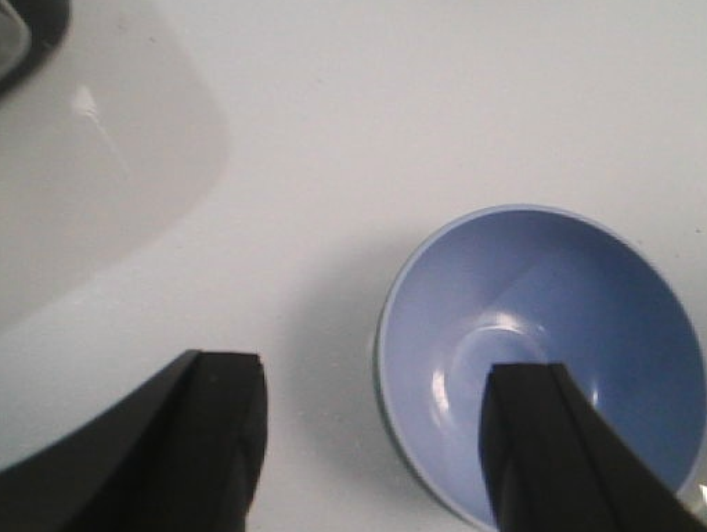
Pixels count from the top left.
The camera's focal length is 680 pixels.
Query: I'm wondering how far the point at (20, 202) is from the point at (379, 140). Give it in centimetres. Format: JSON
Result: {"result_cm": 17.7}
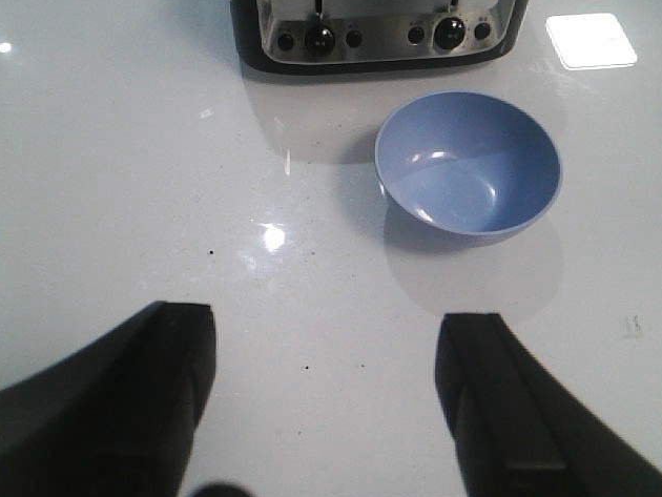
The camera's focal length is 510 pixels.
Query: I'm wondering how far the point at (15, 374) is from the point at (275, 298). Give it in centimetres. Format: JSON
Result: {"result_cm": 17.8}
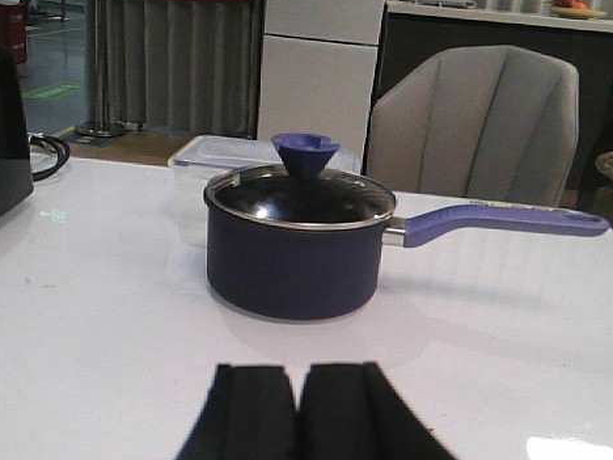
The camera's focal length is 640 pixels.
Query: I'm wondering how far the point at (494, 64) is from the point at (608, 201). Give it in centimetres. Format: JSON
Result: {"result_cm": 46.1}
